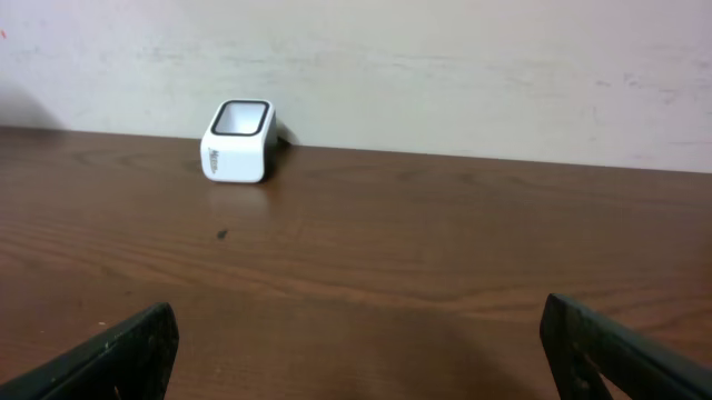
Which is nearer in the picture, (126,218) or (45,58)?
(126,218)

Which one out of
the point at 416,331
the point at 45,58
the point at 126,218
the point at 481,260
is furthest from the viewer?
the point at 45,58

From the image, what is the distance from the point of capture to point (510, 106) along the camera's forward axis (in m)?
0.534

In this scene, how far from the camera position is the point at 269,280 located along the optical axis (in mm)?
343

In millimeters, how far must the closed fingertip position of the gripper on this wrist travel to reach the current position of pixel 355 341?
207

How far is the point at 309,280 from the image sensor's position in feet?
1.130

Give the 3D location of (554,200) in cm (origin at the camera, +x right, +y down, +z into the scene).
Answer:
(26.6, 0.3, 47.3)

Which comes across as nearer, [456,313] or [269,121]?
[456,313]

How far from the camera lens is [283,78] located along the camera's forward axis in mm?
567

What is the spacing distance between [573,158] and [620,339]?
0.579 meters

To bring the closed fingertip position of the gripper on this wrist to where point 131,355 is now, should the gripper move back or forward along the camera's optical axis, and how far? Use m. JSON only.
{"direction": "back", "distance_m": 0.019}

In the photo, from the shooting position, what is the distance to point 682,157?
20.98 inches

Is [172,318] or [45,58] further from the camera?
[45,58]

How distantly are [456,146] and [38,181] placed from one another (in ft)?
2.026

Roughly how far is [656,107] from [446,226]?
367 mm

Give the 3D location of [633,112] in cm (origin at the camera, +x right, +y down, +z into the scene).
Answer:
(40.2, -12.3, 51.2)

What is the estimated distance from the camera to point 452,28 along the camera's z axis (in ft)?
1.621

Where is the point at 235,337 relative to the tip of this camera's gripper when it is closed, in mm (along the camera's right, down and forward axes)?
(-94, 77, 194)

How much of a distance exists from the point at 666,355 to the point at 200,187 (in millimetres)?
507

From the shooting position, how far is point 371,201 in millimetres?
467

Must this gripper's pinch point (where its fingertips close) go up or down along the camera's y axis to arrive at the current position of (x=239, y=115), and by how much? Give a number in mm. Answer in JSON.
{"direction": "up", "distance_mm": 156}

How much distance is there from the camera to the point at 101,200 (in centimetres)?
46.2

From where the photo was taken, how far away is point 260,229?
0.414m

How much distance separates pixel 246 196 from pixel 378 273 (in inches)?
8.62

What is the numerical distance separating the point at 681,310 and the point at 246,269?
0.399 metres

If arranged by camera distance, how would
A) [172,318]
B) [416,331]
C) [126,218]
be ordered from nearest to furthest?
[172,318] → [416,331] → [126,218]

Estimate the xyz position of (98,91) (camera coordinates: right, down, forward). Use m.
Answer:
(-0.447, -0.188, 0.629)
